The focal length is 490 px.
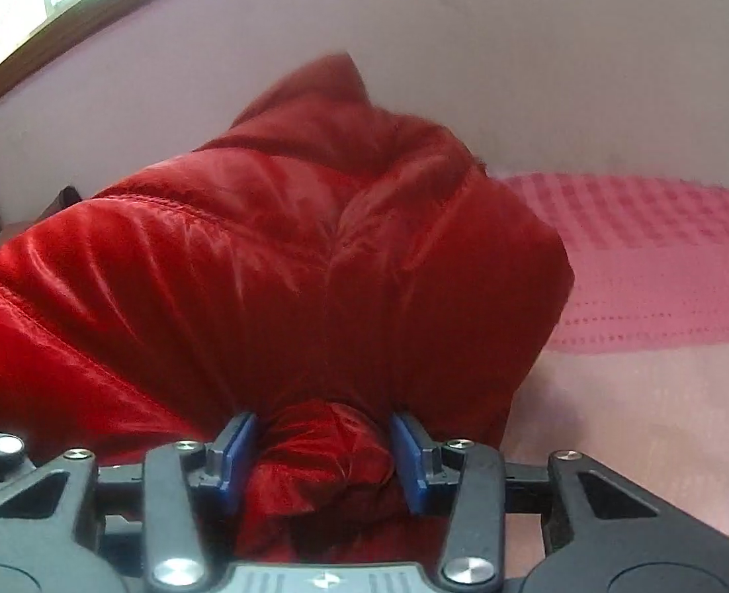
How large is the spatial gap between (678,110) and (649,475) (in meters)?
0.415

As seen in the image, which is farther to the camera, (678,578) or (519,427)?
(519,427)

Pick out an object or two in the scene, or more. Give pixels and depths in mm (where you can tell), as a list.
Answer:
- pink checked bedspread [662, 265]: 371 mm
- red jacket [265, 278]

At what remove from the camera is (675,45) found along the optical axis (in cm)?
40.4

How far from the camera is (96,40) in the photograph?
0.627 meters

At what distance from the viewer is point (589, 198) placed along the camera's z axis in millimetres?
474

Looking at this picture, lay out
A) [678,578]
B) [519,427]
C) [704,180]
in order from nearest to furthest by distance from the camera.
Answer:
[678,578], [519,427], [704,180]

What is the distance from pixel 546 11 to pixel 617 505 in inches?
20.55

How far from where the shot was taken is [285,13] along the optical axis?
536 millimetres

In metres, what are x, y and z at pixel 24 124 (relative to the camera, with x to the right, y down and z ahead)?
(-0.644, -0.340, 0.754)

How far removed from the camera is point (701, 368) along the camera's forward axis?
26.8 cm

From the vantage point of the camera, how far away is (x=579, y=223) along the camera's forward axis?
440 mm

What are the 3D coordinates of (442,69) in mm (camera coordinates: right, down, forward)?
(90, -253, 514)

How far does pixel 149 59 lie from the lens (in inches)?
24.32

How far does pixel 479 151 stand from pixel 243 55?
320 millimetres

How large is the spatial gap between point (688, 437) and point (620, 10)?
0.429 m

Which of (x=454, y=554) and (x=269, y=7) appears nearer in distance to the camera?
(x=454, y=554)

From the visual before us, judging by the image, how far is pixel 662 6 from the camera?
388 millimetres
